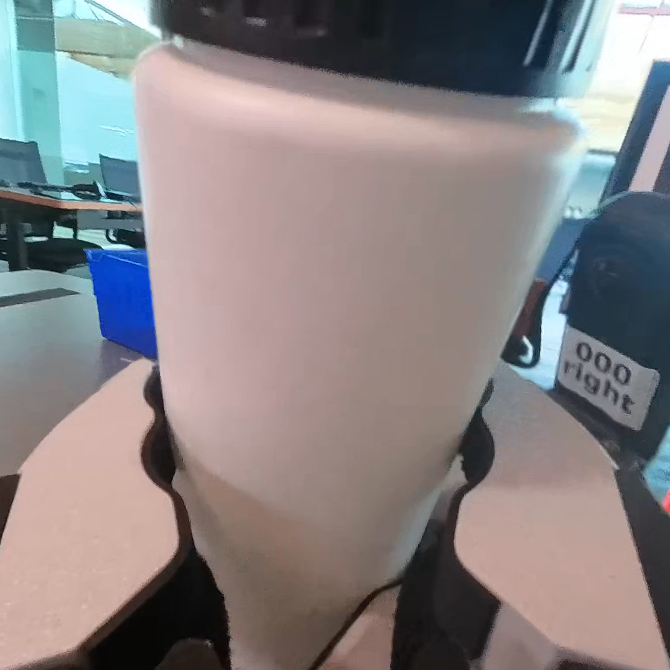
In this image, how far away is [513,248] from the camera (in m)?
0.07

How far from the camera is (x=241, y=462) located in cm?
8.7

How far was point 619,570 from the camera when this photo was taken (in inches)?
2.62

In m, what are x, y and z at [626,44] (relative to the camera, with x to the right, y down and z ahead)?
(2.805, -2.701, 5.190)

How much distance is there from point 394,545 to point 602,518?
0.04 metres

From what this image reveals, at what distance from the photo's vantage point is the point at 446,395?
83mm

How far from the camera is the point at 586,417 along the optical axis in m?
0.20

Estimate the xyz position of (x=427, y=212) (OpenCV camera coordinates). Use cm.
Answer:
(1.1, -1.4, 6.3)

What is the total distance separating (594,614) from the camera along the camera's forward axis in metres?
0.06

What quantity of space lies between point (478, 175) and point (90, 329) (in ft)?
2.09

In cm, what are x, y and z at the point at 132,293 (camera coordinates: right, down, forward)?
(-22.1, -3.8, 53.2)

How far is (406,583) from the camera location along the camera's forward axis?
4.48 inches

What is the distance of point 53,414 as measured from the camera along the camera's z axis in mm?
379

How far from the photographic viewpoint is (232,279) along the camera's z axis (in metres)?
0.07
